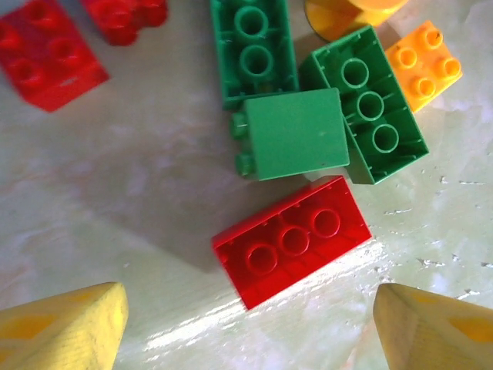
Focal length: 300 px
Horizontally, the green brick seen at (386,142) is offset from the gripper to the right.
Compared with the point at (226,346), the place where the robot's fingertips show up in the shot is higher.
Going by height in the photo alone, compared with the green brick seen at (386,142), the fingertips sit lower.
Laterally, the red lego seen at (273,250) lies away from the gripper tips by 1.0 cm right.
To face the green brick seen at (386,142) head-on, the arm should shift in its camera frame up.
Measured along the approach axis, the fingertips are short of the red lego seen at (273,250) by 3.1 cm.
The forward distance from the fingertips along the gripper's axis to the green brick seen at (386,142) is 6.4 cm.
